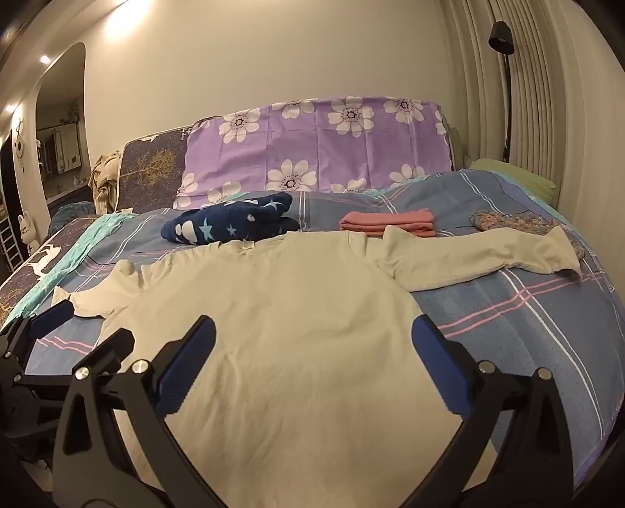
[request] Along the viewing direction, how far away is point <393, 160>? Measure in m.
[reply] About 1.097 m.
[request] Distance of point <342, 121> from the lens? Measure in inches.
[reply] Estimated at 43.5 in.
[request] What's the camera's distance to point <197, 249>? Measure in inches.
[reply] Somewhere near 18.8 in.
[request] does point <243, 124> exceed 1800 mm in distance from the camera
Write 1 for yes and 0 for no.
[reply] 0
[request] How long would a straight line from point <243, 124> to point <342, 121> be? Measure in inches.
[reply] Best guess: 20.4 in.
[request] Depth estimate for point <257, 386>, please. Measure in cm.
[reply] Its depth is about 19.5 cm.
